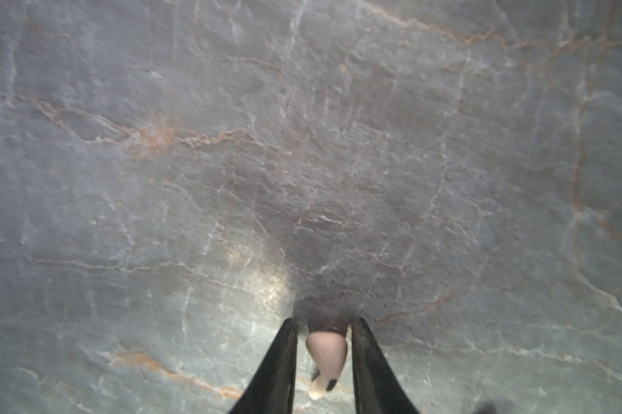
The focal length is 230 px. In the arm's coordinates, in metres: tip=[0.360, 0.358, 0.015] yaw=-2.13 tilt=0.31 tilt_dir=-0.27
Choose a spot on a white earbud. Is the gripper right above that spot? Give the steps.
White earbud: pixel (325, 344)
Spot straight below the gripper: (323, 333)
Gap right in the image ≈ 0.002 m
Gap up in the image ≈ -0.001 m
Image right, in the arm's axes = (cos(yaw), sin(yaw)) = (cos(-2.13), sin(-2.13)) = (-0.531, -0.848)
Image up, in the arm's axes = (-sin(yaw), cos(yaw)) = (0.848, -0.531)
Move = gap right × image right + gap up × image up = 0.002 × (-0.531, -0.848) + (-0.001) × (0.848, -0.531) = (-0.002, -0.001) m
Target = tip + move = (0.360, 0.358) + (-0.002, -0.001) = (0.358, 0.357) m
Distance to move = √((-0.002)² + (-0.001)²) = 0.002 m
Lined up (within 0.02 m)? 0.002 < 0.02, so yes
